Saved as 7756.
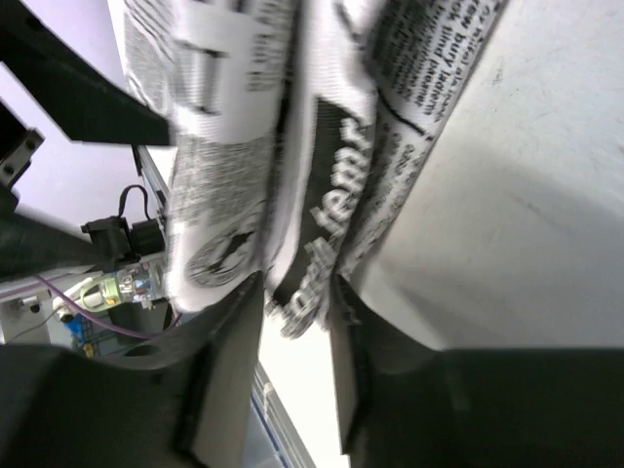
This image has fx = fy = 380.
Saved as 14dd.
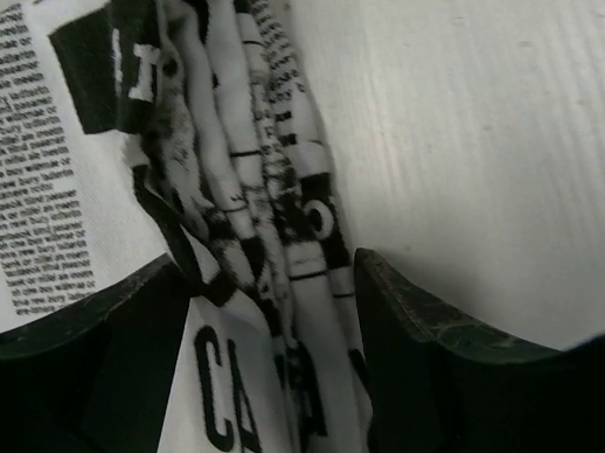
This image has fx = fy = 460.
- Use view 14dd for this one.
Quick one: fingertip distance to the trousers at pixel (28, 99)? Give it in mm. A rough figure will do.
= 93
